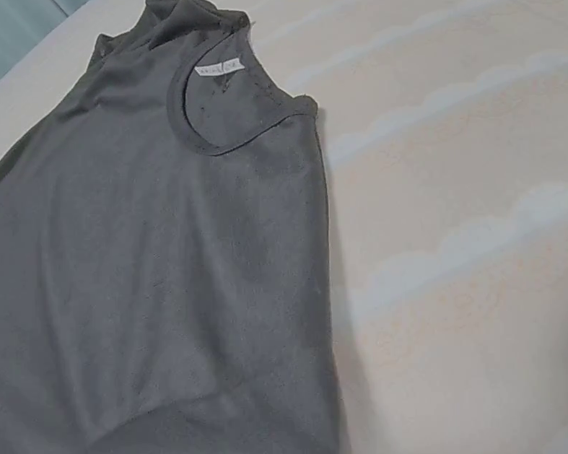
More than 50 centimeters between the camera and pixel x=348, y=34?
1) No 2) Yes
1

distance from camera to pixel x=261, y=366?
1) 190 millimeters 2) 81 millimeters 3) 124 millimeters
3

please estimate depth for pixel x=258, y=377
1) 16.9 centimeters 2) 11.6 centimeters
2

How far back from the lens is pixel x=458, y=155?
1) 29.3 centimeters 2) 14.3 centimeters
2

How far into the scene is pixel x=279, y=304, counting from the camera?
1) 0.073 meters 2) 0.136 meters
2

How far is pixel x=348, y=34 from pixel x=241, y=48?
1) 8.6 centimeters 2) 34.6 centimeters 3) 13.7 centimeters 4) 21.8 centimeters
1

